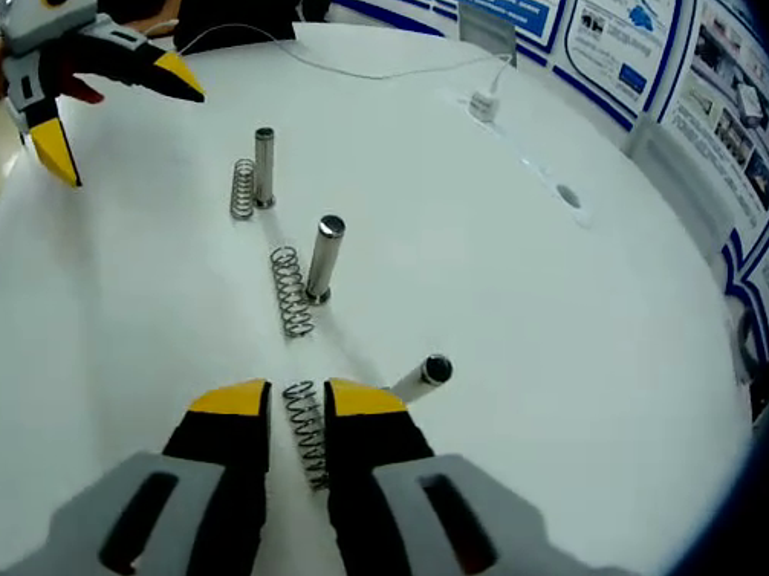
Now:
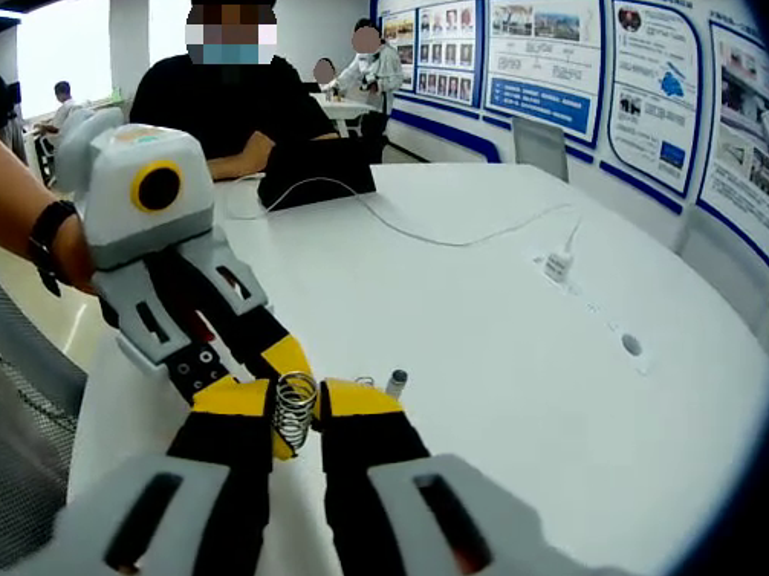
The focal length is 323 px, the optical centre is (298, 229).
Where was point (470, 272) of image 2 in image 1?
[382, 98]
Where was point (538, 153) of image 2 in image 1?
[484, 43]
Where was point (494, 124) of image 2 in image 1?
[444, 15]
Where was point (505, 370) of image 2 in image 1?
[414, 176]
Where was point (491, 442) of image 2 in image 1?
[396, 240]
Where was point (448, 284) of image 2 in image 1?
[356, 103]
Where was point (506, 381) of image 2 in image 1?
[415, 185]
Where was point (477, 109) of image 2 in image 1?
out of view
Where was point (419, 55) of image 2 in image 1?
out of view
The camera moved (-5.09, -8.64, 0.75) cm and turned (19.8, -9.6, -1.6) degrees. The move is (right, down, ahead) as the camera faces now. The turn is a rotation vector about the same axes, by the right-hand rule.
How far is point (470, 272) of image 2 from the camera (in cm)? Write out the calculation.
Same point in image 1: (382, 98)
Lens distortion: too large to triangulate
Estimated depth: about 38.1 cm
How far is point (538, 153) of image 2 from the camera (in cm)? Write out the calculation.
Same point in image 1: (484, 43)
Lens distortion: too large to triangulate
Estimated depth: about 119.6 cm
